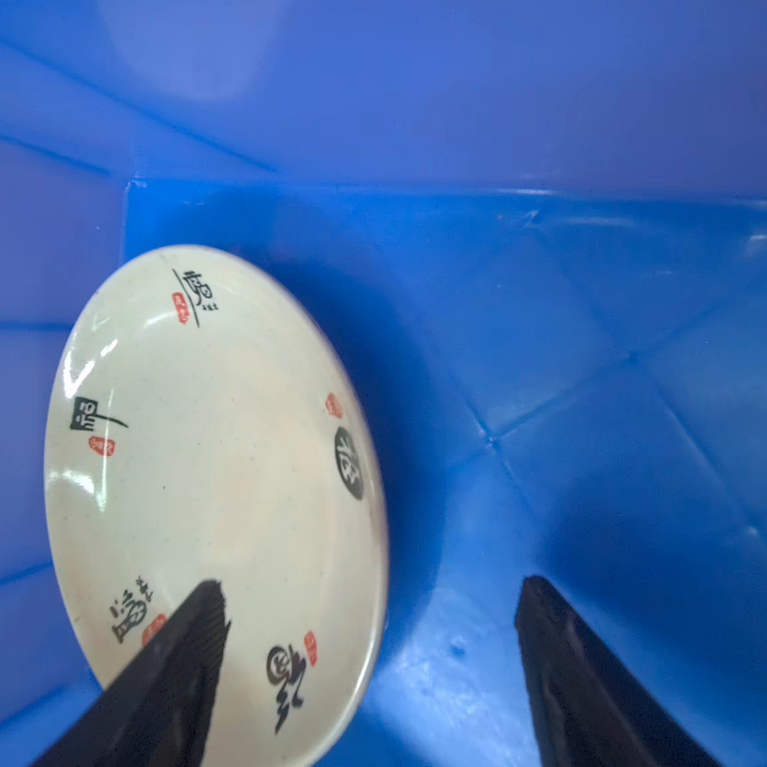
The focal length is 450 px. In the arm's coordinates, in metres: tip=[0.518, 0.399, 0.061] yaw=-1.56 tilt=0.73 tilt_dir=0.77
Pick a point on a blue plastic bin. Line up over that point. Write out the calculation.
Blue plastic bin: at (619, 204)
Where the gripper would land: (383, 587)
Offset right in the picture ≈ 0.048 m
Offset up in the picture ≈ 0.077 m
Picture right, in the arm's axes = (cos(yaw), sin(yaw)) = (cos(-1.56), sin(-1.56)) = (0.011, -1.000)
Picture up, in the arm's axes = (-sin(yaw), cos(yaw)) = (1.000, 0.011)
Move = offset right × picture right + offset up × picture up = 0.048 × (0.011, -1.000) + 0.077 × (1.000, 0.011) = (0.078, -0.047) m
New position = tip + move = (0.518, 0.399) + (0.078, -0.047) = (0.596, 0.352) m
Distance to move = √(0.078² + (-0.047)²) = 0.091 m
Lined up already (within 0.02 m)? 0.091 ≥ 0.02, so no
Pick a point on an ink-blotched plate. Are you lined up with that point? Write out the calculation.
Ink-blotched plate: at (213, 475)
Where the gripper would land: (383, 587)
Offset right in the picture ≈ -0.075 m
Offset up in the picture ≈ 0.012 m
Picture right, in the arm's axes = (cos(yaw), sin(yaw)) = (cos(-1.56), sin(-1.56)) = (0.011, -1.000)
Picture up, in the arm's axes = (-sin(yaw), cos(yaw)) = (1.000, 0.011)
Move = offset right × picture right + offset up × picture up = -0.075 × (0.011, -1.000) + 0.012 × (1.000, 0.011) = (0.011, 0.075) m
New position = tip + move = (0.518, 0.399) + (0.011, 0.075) = (0.529, 0.474) m
Distance to move = √(0.011² + 0.075²) = 0.076 m
Lined up (within 0.02 m)? 0.076 ≥ 0.02, so no
